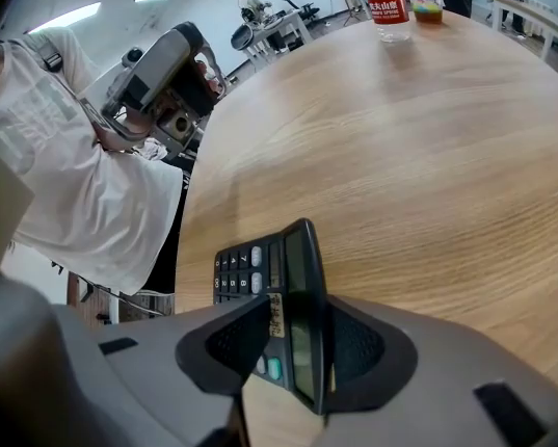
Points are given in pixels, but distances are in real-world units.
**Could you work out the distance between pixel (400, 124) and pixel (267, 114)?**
205 mm.

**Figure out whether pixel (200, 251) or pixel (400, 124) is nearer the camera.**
Pixel (400, 124).

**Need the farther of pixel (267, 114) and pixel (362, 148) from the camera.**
Pixel (267, 114).

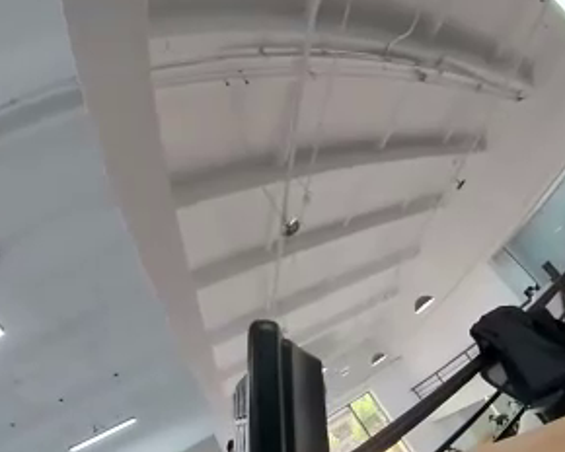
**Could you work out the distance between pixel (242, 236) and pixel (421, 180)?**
3457 mm.

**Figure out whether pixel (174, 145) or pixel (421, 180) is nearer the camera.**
Pixel (174, 145).

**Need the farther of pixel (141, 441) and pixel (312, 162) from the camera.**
Pixel (141, 441).

